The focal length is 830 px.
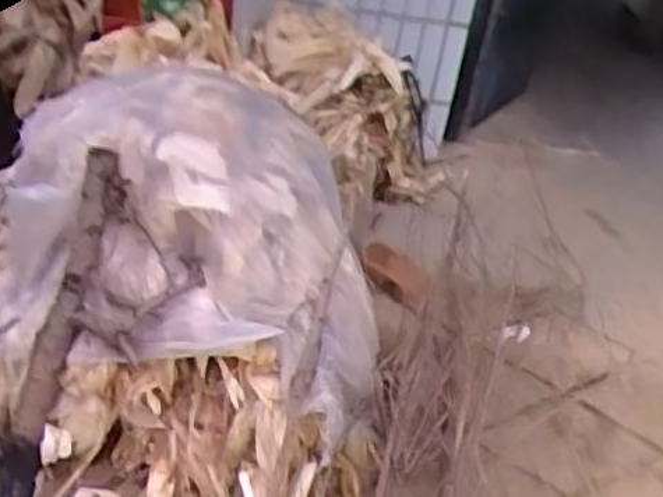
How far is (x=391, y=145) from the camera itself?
2183mm

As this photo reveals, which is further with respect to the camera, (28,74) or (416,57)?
(416,57)

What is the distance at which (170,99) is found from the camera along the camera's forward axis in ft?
4.866

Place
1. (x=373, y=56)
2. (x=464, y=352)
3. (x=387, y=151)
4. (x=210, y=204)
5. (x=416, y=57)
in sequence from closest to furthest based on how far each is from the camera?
(x=210, y=204) < (x=464, y=352) < (x=373, y=56) < (x=387, y=151) < (x=416, y=57)

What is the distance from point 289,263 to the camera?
155.1 cm

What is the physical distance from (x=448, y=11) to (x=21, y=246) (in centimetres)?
136.4

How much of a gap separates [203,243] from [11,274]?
0.399 meters

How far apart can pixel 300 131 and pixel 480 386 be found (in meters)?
0.630

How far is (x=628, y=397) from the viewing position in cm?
194.0

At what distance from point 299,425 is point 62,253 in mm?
537

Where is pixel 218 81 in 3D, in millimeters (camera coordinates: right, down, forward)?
(-205, -302, 1495)

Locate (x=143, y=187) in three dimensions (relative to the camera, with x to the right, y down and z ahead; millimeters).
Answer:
(-325, -105, 1425)

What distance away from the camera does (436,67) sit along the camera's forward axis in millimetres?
2652

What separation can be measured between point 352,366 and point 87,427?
0.510 meters

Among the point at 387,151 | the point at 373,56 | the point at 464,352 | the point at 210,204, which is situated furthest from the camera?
the point at 387,151

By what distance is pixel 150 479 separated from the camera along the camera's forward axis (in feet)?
5.207

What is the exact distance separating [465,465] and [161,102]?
927 mm

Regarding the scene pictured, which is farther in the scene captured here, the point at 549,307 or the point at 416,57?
the point at 416,57

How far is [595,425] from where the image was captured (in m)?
1.875

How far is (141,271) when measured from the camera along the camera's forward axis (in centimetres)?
149.4

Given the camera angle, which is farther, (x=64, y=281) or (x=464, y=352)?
(x=464, y=352)

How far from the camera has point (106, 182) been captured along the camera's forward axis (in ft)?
4.668

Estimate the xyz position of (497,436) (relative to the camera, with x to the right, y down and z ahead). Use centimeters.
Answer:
(37.0, 41.8, 184.0)
